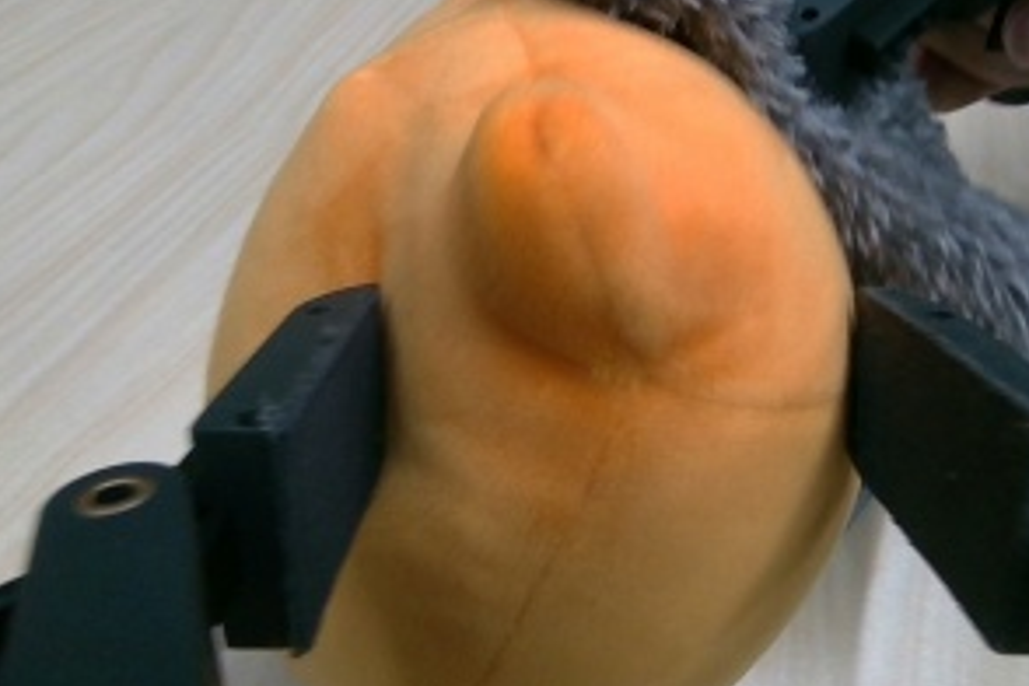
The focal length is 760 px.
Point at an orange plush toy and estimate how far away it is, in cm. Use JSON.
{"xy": [537, 176], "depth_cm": 7.9}
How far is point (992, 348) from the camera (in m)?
0.082
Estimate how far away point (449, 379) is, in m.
0.088
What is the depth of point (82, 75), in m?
0.300
